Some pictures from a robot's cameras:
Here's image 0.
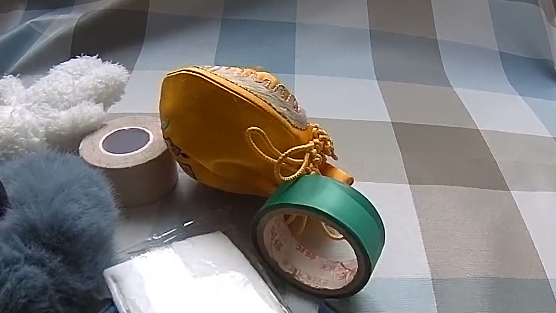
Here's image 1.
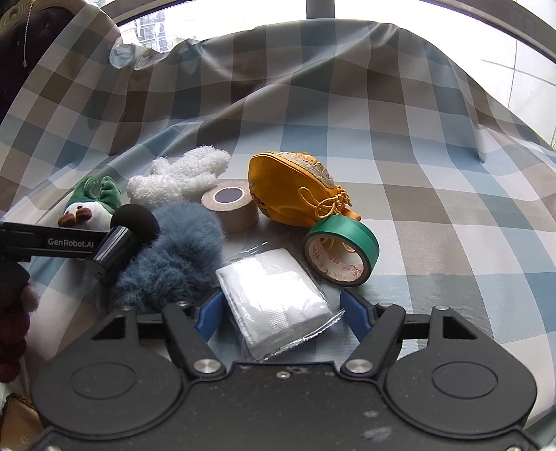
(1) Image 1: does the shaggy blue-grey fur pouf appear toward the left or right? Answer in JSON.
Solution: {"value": "left"}
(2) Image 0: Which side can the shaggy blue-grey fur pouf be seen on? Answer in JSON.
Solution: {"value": "left"}
